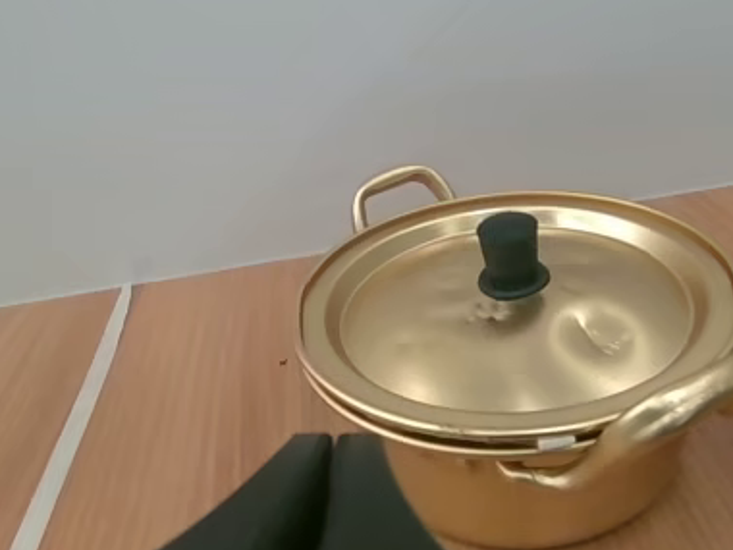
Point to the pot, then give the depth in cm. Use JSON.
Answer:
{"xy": [558, 485], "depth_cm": 22.1}

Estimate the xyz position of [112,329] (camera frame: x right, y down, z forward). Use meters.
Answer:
(-0.152, 0.033, 0.461)

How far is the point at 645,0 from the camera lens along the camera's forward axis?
0.428 m

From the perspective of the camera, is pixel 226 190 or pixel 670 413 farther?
pixel 226 190

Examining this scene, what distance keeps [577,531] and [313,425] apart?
13.8cm

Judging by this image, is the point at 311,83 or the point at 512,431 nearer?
the point at 512,431

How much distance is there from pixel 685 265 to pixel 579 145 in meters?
0.202

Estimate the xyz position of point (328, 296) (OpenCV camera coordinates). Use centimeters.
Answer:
(-1.5, 0.9, 30.5)

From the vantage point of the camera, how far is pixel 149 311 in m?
0.471

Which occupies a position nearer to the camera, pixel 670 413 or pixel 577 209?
pixel 670 413

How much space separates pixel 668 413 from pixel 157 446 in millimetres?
247

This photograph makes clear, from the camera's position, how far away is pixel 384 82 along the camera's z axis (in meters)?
0.446

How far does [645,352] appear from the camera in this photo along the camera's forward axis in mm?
246

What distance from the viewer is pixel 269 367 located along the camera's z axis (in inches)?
15.74

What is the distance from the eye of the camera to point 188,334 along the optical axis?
1.446 ft

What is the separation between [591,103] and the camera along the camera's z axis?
1.506ft

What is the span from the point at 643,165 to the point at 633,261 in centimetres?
20.8

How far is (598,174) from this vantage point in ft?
1.588
